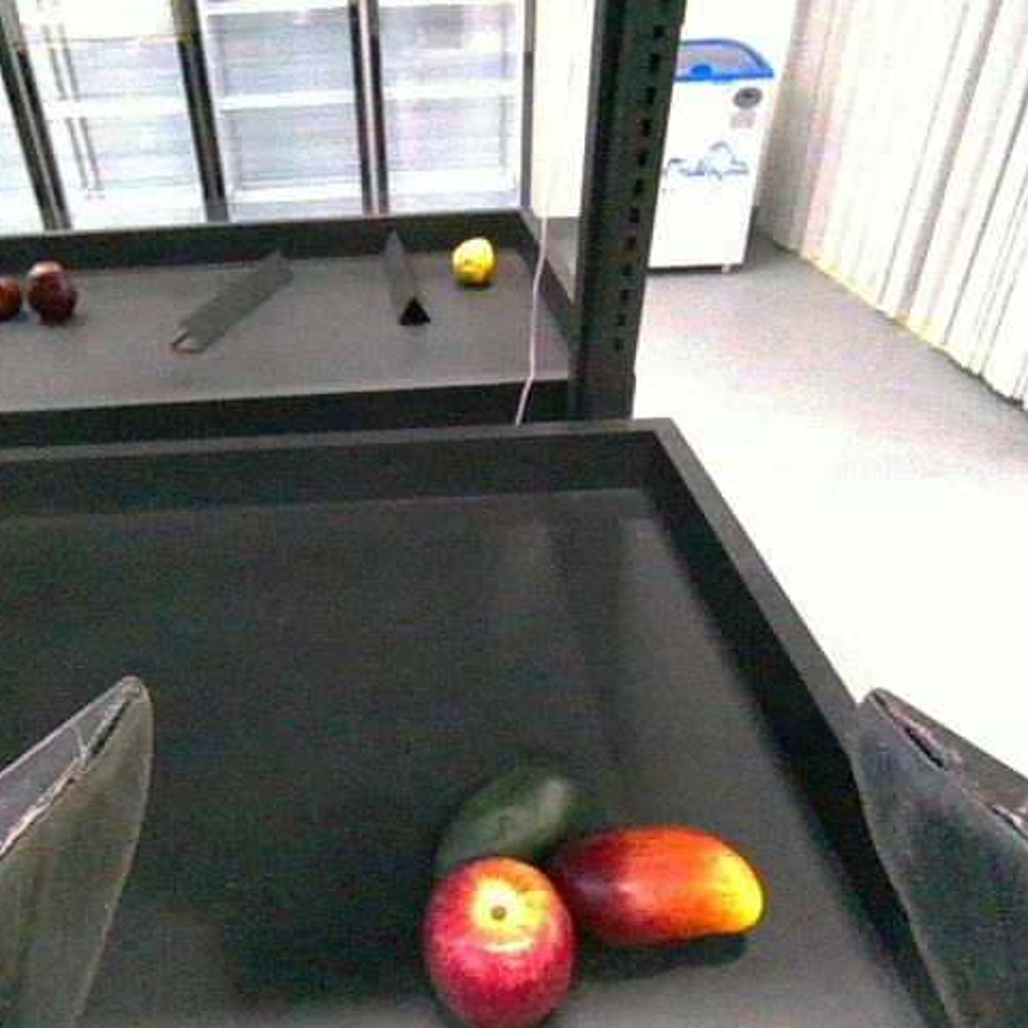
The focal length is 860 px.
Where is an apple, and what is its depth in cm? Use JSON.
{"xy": [497, 939], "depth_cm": 42.4}
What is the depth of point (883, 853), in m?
0.095
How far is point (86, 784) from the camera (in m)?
0.082
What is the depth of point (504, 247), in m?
1.561
